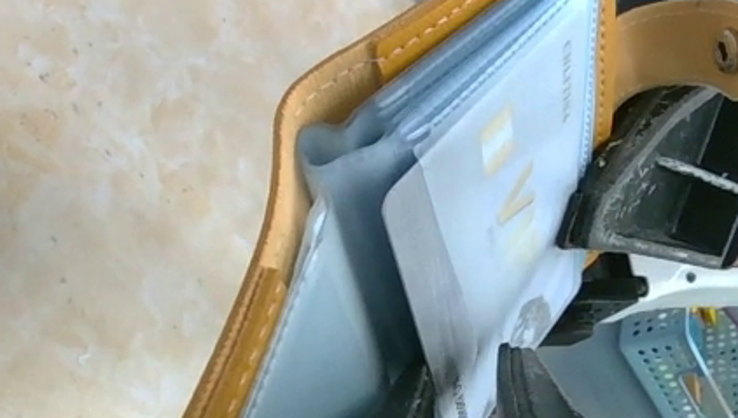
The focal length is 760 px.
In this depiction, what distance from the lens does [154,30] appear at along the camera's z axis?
42.5 centimetres

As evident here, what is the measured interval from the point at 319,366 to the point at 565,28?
69 millimetres

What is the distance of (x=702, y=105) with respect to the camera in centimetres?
19.3

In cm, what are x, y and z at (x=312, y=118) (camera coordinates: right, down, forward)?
(-0.7, -1.2, 10.7)

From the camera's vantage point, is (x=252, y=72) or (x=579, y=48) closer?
(x=579, y=48)

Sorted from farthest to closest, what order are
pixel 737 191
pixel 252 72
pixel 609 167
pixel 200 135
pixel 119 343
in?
pixel 252 72, pixel 200 135, pixel 119 343, pixel 737 191, pixel 609 167

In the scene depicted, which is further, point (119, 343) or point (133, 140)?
point (133, 140)

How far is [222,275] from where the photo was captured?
40.7 cm

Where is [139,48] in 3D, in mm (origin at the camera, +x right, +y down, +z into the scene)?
(-115, -81, 412)

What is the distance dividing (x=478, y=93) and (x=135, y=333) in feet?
0.925

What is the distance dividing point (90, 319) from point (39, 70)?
113mm

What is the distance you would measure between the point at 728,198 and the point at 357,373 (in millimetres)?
140

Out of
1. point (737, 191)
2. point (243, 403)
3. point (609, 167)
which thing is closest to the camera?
point (243, 403)

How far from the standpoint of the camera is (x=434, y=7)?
0.376 feet

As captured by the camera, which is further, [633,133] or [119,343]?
[119,343]

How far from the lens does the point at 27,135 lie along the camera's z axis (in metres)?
0.347

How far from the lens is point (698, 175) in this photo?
192mm

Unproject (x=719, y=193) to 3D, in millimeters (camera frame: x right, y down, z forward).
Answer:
(100, -5, 205)

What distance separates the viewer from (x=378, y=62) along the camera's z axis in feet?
0.367

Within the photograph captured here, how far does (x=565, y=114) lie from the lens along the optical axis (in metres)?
0.140

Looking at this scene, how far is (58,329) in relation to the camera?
329 mm

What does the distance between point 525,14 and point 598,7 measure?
0.088 ft

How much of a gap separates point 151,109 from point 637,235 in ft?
0.949
